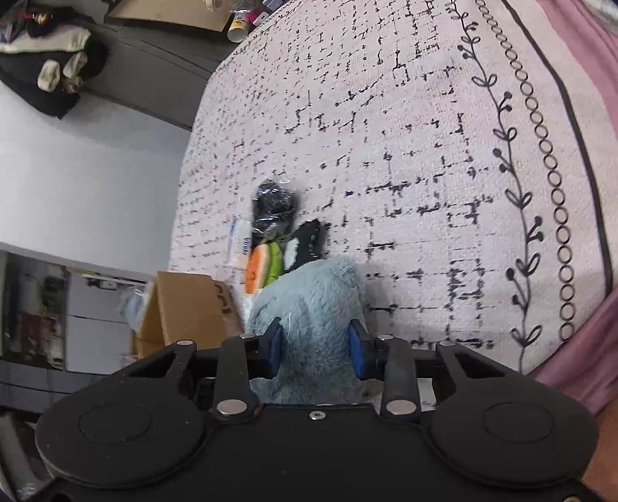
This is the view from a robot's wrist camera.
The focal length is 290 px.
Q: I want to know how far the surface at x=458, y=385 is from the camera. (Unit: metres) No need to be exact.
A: The range from the camera to the surface at x=458, y=385 is 0.06 m.
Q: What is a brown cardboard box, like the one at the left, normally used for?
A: It is normally used for storing, packing or shipping things.
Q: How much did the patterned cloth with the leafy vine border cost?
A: Can't tell from the photo
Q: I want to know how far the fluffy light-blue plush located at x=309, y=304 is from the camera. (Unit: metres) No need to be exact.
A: By my estimate, the fluffy light-blue plush located at x=309, y=304 is 0.14 m from the camera.
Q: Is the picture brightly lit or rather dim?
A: Rather dim
